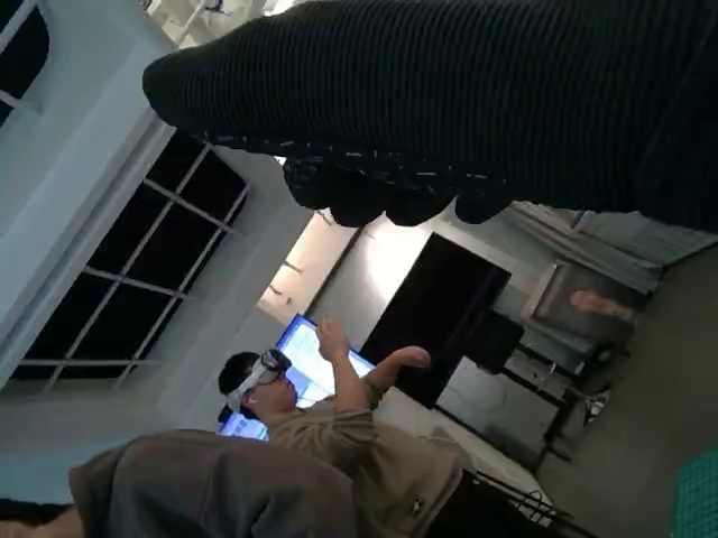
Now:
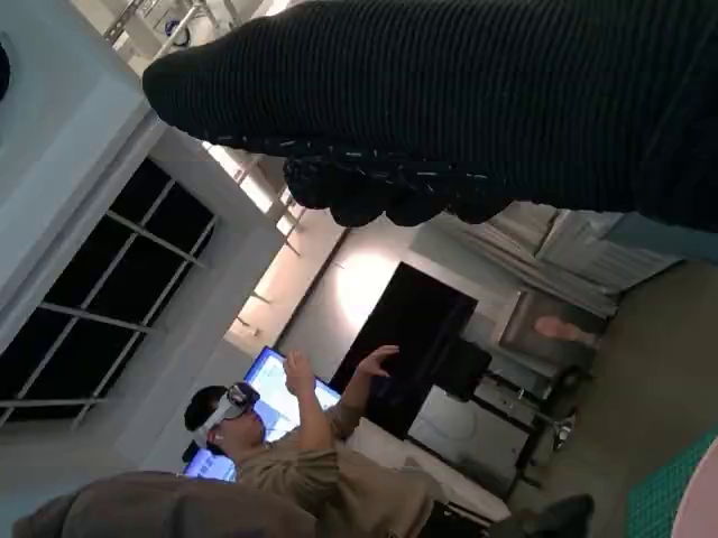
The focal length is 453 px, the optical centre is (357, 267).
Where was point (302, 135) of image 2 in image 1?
on the gripper
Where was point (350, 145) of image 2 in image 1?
on the gripper
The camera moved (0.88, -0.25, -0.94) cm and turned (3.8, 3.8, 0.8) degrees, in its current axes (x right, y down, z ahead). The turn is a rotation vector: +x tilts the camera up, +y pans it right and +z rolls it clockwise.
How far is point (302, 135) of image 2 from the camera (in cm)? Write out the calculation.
Same point in image 1: it moves with the camera, so can't triangulate
Estimated depth ≈ 8.2 cm
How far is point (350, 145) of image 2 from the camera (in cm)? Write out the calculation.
Same point in image 1: it moves with the camera, so can't triangulate
Estimated depth ≈ 7.8 cm
